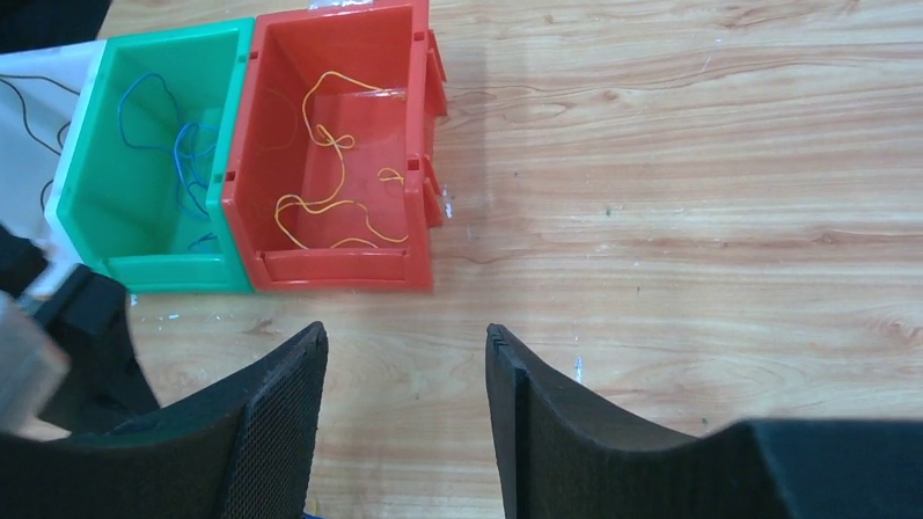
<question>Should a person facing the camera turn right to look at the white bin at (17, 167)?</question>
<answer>Yes</answer>
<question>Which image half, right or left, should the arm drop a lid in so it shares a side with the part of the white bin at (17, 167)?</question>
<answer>Left</answer>
